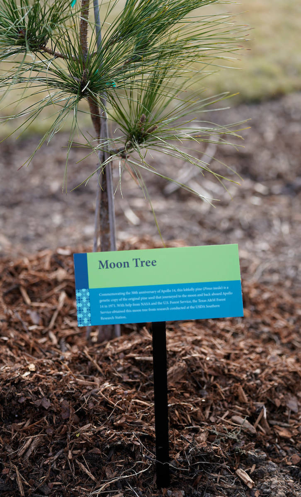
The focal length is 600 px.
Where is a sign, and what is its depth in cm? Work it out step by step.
Location: (157, 284)
Edges: (75, 290), (239, 280)
Apparent size = sqrt((239 - 75)^2 + (290 - 280)^2) = 164 px
Physical size ≈ 30.0 cm
Depth = focal length * physical size / apparent size = 600 * 30.0 / 164 = 109.8 cm
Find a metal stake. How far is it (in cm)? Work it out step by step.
Location: (161, 403)
Edges: (159, 322), (162, 486)
Apparent size = sqrt((162 - 159)^2 + (486 - 322)^2) = 164 px
Physical size ≈ 30.0 cm
Depth = focal length * physical size / apparent size = 600 * 30.0 / 164 = 109.8 cm
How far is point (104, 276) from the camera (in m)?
1.095
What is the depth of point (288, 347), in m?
1.595
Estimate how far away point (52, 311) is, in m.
1.559
